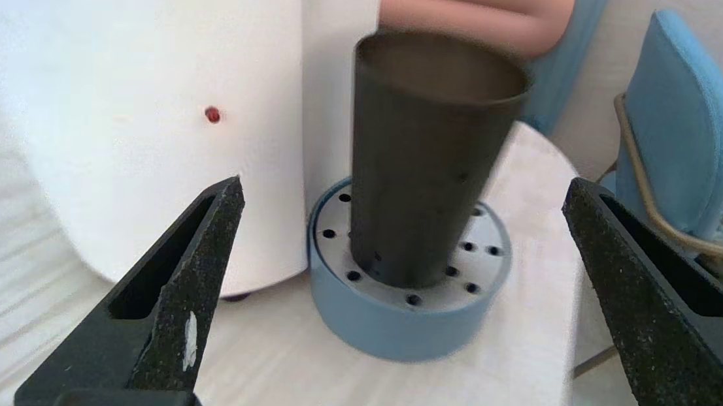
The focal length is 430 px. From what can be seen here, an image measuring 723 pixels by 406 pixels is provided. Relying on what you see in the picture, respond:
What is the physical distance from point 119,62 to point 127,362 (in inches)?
5.19

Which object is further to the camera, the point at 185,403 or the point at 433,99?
the point at 433,99

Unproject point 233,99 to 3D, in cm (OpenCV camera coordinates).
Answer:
(-5.3, -4.3, 17.8)

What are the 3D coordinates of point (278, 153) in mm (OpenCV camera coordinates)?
(-40, -24, 205)

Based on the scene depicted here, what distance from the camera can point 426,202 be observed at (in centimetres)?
18.4

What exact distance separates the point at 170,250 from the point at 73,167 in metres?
0.144

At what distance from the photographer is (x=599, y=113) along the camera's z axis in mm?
1134

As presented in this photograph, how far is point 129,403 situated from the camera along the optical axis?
61 millimetres

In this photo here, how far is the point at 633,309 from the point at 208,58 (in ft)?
0.522

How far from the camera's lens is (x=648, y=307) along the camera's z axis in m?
0.083

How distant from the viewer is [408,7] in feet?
3.504

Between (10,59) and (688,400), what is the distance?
0.238 metres

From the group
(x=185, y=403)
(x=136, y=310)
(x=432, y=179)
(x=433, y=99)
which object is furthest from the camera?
(x=432, y=179)

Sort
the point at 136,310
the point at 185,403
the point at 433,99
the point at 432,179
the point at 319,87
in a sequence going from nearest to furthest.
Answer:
the point at 185,403
the point at 136,310
the point at 433,99
the point at 432,179
the point at 319,87

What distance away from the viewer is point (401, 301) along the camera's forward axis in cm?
22.5

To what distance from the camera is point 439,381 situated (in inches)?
9.66

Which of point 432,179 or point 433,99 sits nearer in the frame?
point 433,99

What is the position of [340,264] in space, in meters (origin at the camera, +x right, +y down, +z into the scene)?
(-0.012, 0.034, 0.239)

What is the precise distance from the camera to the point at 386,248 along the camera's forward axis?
0.693ft

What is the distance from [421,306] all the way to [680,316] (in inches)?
6.10

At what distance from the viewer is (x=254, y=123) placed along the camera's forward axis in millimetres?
188

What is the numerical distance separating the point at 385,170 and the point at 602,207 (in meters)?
0.092

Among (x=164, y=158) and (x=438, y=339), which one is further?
(x=438, y=339)
